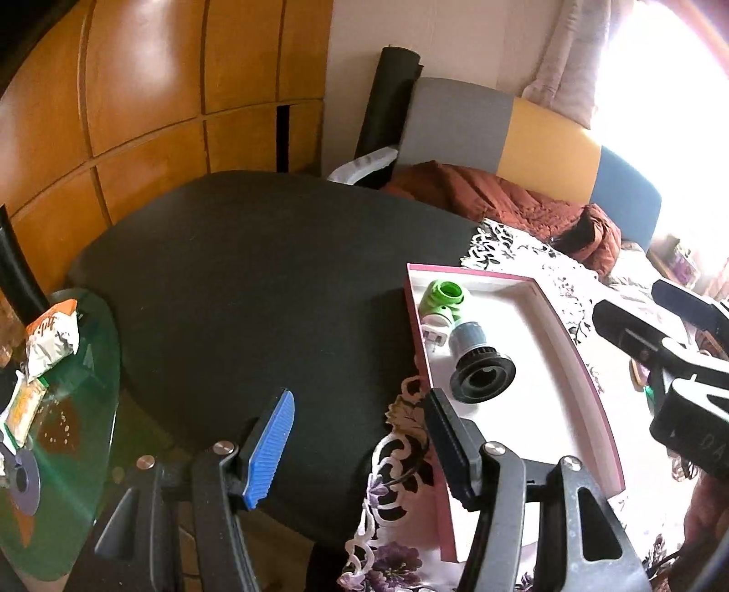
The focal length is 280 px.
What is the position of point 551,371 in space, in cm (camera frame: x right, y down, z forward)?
(22.0, 6.0, 26.0)

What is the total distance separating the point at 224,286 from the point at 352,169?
566 millimetres

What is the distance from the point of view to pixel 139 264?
13.43 inches

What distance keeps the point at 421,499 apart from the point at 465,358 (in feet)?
0.386

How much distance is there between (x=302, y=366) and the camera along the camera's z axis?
0.823 feet

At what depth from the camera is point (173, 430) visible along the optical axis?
0.192 m

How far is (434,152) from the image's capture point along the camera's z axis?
2.892 feet

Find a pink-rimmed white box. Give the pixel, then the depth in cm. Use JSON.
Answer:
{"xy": [543, 357], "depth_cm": 27.4}

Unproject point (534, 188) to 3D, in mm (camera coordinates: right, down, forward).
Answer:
(633, -468, 786)

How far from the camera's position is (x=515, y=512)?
1.83 inches

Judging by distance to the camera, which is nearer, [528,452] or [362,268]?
[528,452]

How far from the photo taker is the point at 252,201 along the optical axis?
487 millimetres

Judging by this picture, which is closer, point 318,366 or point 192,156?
point 318,366

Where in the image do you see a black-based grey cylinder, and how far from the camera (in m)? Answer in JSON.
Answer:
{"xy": [478, 367], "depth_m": 0.206}

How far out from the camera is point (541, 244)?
1.505 ft

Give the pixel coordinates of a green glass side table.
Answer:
[68, 456]

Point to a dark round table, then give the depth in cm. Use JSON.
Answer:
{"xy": [254, 283], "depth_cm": 32.4}

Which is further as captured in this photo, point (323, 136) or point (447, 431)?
point (323, 136)

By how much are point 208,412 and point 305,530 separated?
0.126 m

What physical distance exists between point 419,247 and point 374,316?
169 mm

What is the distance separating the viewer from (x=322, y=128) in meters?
1.217
